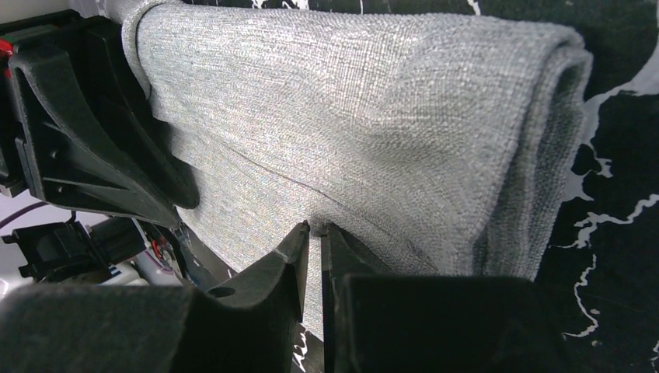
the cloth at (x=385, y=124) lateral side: Right
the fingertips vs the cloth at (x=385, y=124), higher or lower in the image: Lower
